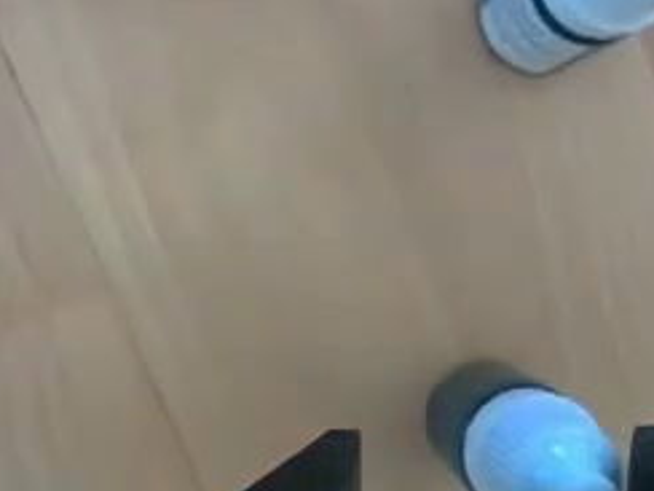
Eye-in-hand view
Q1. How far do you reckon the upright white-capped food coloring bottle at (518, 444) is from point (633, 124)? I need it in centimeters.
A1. 6.2

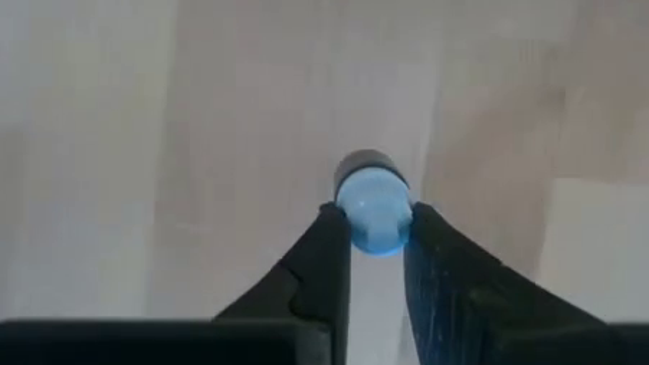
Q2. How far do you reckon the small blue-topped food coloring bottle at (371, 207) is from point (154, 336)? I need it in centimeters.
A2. 7.2

